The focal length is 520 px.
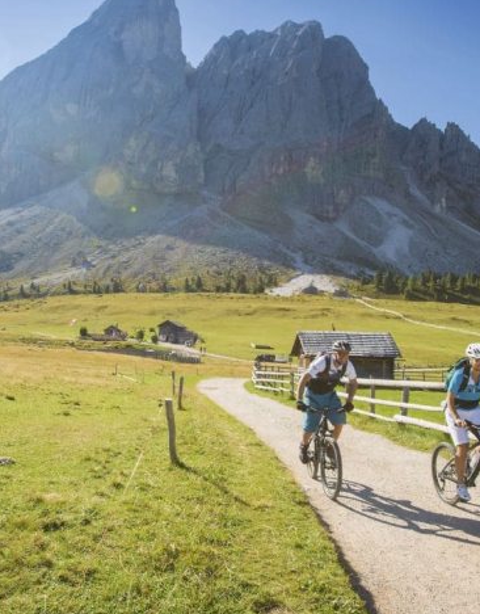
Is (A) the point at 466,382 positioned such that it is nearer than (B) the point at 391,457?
Yes

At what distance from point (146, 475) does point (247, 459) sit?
3510 mm

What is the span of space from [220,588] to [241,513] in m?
3.04

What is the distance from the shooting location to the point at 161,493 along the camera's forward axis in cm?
1071

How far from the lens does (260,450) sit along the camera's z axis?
53.1 ft

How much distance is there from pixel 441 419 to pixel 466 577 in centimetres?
2049

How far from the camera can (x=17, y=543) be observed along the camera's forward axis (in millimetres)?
7687

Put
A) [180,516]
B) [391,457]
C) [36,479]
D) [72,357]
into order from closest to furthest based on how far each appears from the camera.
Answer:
[180,516]
[36,479]
[391,457]
[72,357]

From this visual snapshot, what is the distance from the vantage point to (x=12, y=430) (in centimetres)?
1634

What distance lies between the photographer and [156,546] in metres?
7.91

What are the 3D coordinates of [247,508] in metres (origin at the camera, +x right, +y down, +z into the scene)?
(0.13, 3.91, 10.22)

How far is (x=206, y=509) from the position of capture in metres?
9.79

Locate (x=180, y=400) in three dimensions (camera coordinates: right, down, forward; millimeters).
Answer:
(-2921, 4585, 25454)

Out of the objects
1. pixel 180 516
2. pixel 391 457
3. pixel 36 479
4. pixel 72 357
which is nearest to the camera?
pixel 180 516

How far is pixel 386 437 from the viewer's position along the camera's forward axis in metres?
18.4

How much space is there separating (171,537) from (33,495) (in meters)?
3.21

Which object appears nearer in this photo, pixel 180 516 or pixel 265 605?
pixel 265 605

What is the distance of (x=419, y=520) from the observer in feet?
33.1

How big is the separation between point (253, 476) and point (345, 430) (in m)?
8.00

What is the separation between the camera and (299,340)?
50.9 meters

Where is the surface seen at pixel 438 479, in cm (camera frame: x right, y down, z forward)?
(427, 372, 1149)

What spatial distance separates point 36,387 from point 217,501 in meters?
20.5

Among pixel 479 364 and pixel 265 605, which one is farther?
pixel 479 364
